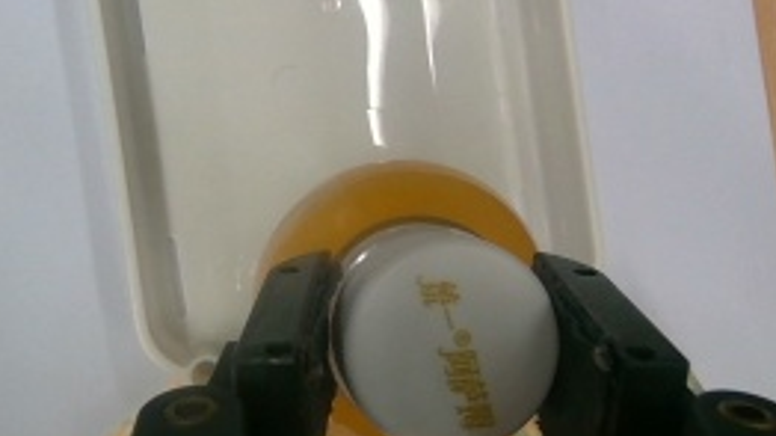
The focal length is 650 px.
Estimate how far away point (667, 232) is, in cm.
35.2
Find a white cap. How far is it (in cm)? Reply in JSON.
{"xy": [442, 318], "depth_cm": 9.0}
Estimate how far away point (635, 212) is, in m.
0.347
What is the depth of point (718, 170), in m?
0.360
